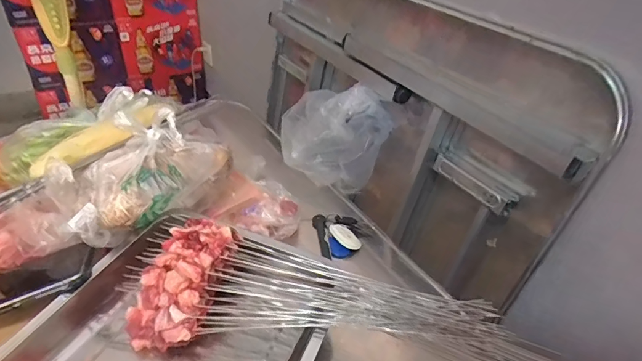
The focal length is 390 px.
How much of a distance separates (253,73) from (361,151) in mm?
846

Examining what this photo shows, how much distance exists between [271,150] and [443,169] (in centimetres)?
41.1

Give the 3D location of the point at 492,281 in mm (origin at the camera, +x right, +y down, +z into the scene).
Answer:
(284, 168, 649)

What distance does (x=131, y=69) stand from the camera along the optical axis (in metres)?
1.452

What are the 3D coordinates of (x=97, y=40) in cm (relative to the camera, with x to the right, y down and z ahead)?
(-76.7, -48.1, 134.8)

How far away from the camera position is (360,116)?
0.603 meters

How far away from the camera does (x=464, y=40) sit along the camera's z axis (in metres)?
0.597

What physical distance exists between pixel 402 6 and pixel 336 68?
0.168 m

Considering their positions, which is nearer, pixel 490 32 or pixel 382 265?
pixel 490 32

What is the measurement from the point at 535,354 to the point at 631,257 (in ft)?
0.943

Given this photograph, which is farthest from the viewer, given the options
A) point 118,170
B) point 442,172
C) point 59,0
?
point 59,0

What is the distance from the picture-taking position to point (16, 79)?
150.7cm

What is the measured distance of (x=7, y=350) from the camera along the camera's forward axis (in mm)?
375

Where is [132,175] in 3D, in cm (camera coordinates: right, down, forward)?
(-21.8, -0.5, 45.6)

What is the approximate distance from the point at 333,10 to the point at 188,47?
0.897 meters

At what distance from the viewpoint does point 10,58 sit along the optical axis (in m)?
1.454

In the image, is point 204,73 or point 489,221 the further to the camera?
point 204,73

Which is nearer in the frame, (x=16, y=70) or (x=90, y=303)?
(x=90, y=303)

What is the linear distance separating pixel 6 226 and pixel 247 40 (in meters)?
0.997

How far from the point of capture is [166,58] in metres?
1.476

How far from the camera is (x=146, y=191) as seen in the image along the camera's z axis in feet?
1.502

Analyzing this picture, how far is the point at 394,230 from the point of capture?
27.77 inches

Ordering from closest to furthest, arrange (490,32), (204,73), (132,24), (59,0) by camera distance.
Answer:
1. (490,32)
2. (59,0)
3. (132,24)
4. (204,73)
